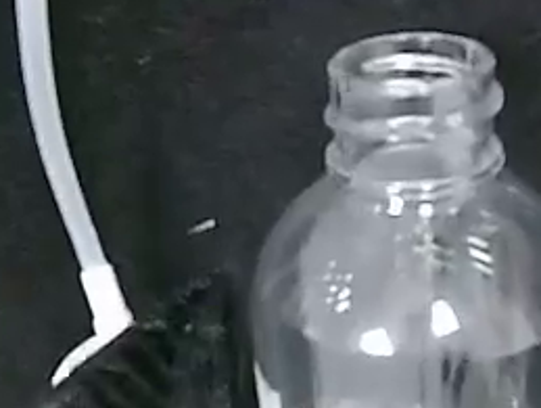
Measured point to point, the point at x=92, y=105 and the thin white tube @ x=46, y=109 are 0.6 cm apart.
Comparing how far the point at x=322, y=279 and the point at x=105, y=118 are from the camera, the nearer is the point at x=322, y=279.
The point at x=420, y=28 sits 12.4 cm from the camera.
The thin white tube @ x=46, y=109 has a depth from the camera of 13.0 cm.
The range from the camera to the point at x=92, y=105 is 13.3 cm.
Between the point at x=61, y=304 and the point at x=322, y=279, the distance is 5.3 cm.
